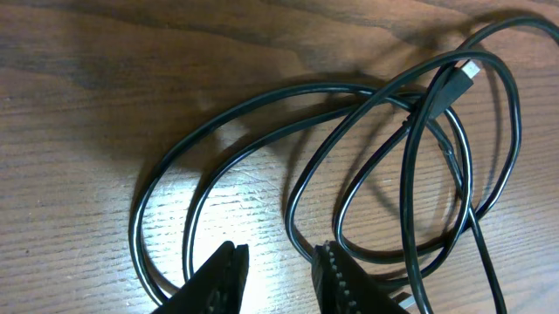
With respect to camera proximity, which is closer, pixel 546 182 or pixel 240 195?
pixel 240 195

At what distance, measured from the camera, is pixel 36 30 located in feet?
0.278

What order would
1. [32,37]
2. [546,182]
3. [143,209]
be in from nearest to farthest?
[32,37]
[143,209]
[546,182]

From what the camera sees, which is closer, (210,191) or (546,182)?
(210,191)

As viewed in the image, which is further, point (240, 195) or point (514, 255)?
point (514, 255)

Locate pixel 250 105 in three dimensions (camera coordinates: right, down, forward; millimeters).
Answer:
(-12, -20, 111)

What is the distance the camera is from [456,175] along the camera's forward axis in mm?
159

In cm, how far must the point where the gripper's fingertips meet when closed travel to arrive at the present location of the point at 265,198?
3.7

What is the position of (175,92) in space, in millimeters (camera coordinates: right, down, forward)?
(-38, -23, 103)

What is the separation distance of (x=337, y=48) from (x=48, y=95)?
0.105 meters

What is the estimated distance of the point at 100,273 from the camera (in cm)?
11.5

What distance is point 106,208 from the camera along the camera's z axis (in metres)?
0.108

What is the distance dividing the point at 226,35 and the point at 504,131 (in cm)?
16.5

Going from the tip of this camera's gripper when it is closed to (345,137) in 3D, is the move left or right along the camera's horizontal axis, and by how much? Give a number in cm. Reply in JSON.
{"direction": "right", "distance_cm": 3.0}

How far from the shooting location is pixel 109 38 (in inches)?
3.58

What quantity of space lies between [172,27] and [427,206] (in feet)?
0.516

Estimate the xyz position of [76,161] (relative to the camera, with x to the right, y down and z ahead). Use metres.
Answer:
(-0.073, 0.002, 0.099)

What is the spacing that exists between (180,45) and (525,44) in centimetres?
17.2

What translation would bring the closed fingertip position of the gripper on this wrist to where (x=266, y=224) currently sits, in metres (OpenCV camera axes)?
(-0.006, -0.002, 0.038)

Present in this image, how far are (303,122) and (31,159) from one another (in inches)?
3.88

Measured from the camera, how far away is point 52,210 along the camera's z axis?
102mm

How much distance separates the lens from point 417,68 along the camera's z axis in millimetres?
121

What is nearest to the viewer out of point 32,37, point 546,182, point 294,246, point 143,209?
point 32,37

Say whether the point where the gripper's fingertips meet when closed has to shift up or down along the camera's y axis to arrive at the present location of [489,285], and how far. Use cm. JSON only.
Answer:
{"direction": "down", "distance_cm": 6.4}

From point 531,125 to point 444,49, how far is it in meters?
0.089

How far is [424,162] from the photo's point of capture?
15.2 cm

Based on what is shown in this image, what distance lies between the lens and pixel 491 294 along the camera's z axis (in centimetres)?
21.9
